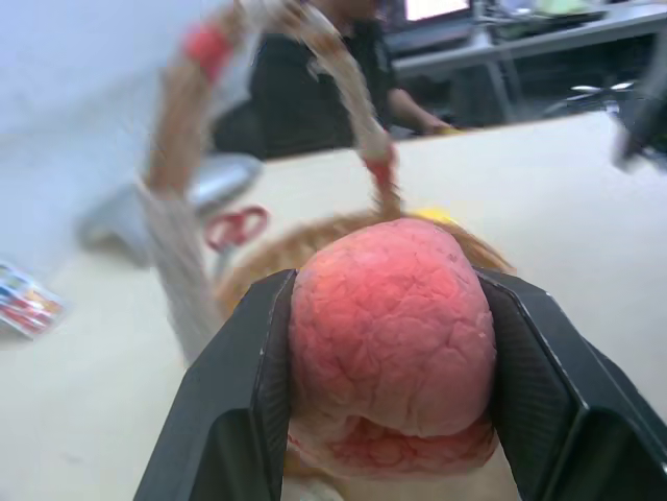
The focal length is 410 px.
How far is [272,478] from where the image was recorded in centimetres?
6.3

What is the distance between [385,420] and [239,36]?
163 millimetres

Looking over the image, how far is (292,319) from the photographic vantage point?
0.257 ft

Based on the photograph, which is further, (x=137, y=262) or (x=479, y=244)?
(x=137, y=262)

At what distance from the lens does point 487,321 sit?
73mm

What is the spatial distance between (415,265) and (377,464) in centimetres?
4.2

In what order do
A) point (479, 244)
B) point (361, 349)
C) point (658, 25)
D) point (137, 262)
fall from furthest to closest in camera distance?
1. point (658, 25)
2. point (137, 262)
3. point (479, 244)
4. point (361, 349)

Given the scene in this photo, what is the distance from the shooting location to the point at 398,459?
81 millimetres

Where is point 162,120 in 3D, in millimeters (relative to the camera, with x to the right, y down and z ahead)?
(-75, -58, 180)

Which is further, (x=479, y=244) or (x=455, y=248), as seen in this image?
(x=479, y=244)

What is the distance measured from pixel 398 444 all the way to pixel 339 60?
0.172m

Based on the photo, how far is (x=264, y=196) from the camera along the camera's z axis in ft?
2.061

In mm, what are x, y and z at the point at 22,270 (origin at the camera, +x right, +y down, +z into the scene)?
(-407, 25, 532)

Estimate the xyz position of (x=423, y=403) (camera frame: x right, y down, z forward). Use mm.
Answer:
(15, 25, 68)

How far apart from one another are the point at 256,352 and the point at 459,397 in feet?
0.112

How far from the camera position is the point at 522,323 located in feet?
0.219

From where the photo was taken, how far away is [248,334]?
0.216 ft

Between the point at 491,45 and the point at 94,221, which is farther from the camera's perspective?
the point at 491,45

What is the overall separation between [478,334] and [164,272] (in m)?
0.160

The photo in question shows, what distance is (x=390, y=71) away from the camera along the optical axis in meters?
0.954

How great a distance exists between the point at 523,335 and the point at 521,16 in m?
1.249

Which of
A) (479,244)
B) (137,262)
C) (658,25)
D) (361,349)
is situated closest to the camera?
(361,349)

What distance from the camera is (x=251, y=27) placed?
17.2cm
